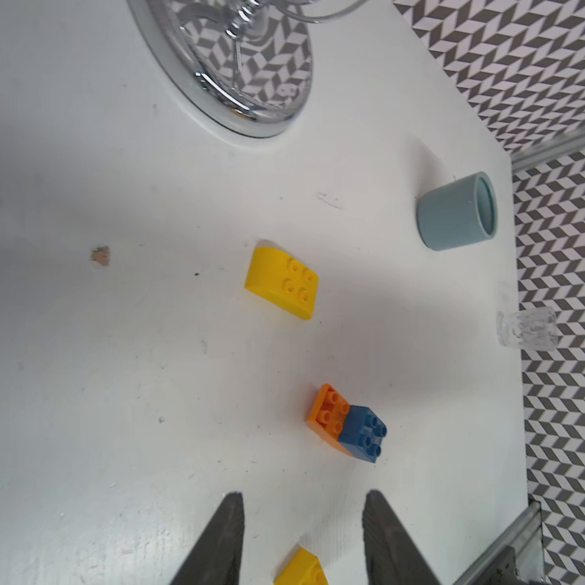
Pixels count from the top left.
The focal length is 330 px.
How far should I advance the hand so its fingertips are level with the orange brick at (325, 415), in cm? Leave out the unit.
14.3
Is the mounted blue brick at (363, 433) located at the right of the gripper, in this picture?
yep
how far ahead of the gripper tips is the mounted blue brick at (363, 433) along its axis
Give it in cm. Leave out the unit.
13.7
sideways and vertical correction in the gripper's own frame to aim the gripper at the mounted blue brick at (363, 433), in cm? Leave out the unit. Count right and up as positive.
[6.6, -11.8]
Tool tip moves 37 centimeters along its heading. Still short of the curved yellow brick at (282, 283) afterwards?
nope
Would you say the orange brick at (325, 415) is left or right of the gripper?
right
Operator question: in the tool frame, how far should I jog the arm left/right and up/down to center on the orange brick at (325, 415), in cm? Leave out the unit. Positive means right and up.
[3.5, -10.6]
